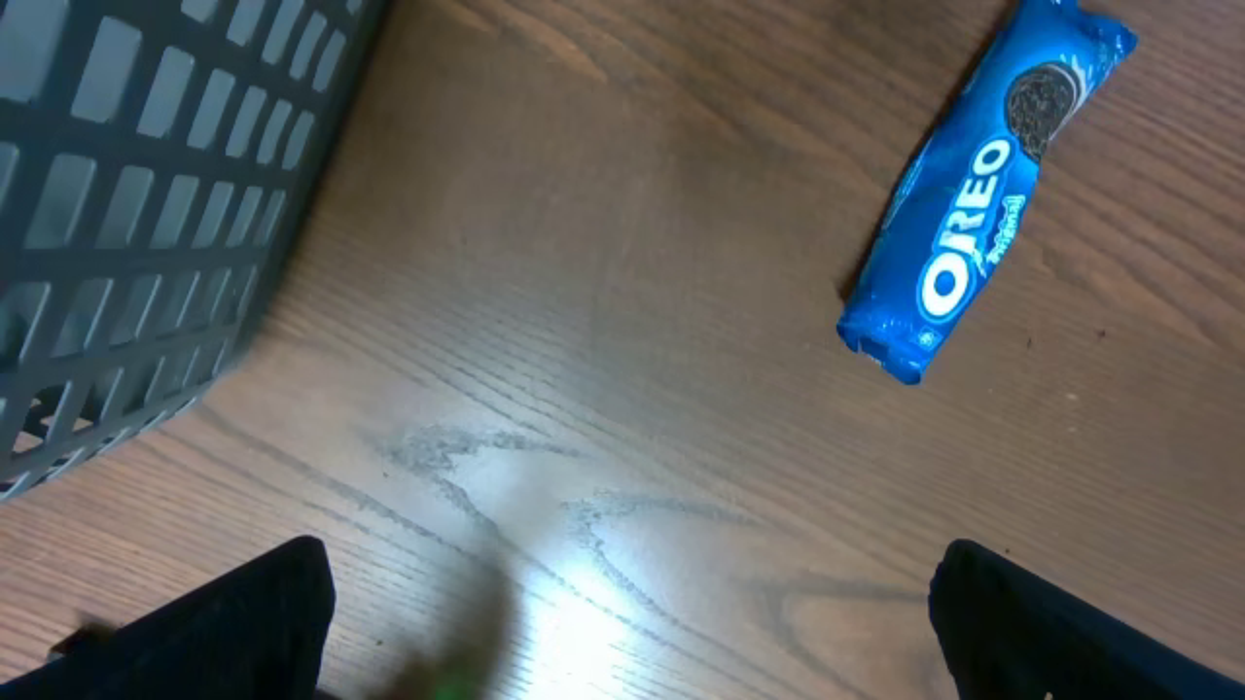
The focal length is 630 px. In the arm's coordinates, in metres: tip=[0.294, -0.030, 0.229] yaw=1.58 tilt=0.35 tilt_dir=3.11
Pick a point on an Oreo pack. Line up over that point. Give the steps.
Oreo pack: pixel (1061, 47)
Where the gripper would land: (617, 368)
Offset right in the image ~ 0.200 m
Offset up in the image ~ 0.154 m
Image right, in the arm's axes = (cos(yaw), sin(yaw)) = (cos(1.58), sin(1.58)) = (-0.009, 1.000)
Image up, in the arm's axes = (-sin(yaw), cos(yaw)) = (-1.000, -0.009)
Move = offset right * image right + offset up * image up = 0.200 * (-0.009, 1.000) + 0.154 * (-1.000, -0.009) = (-0.156, 0.199) m
Target = tip + move = (0.294, -0.030) + (-0.156, 0.199) = (0.138, 0.169) m
Distance to move = sqrt((-0.156)**2 + 0.199**2) = 0.253 m
Lined up before moving (within 0.02 m)? 0.253 >= 0.02, so no
